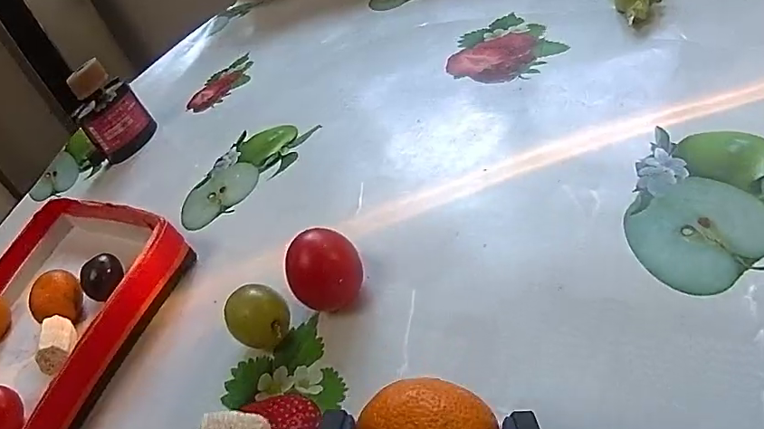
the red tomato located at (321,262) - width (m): 0.030
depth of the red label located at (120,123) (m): 0.417
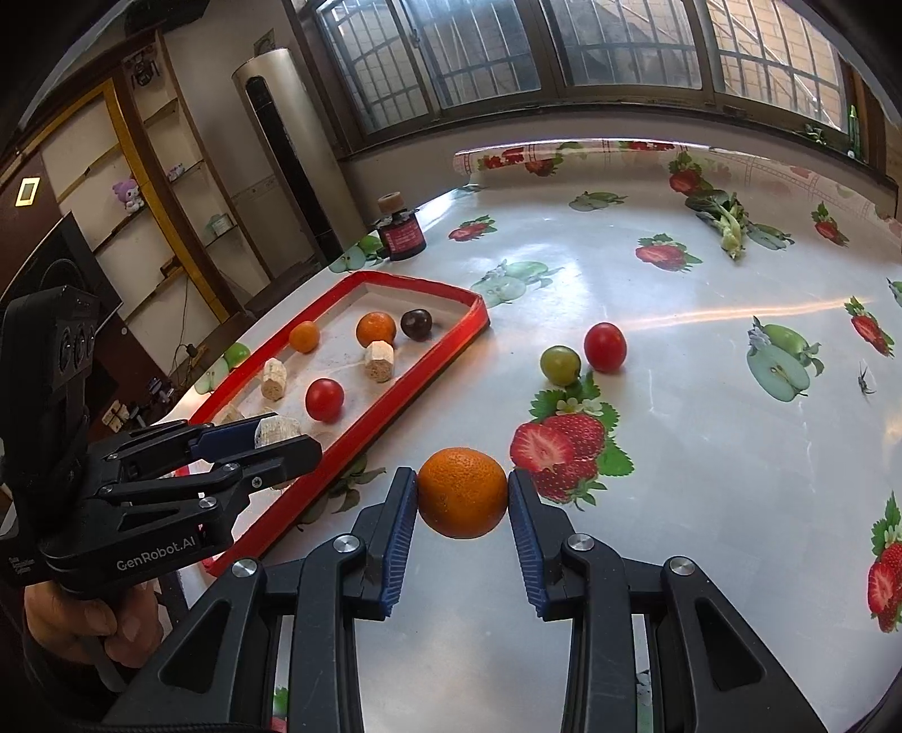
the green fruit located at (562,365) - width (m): 0.025
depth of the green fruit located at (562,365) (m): 0.217
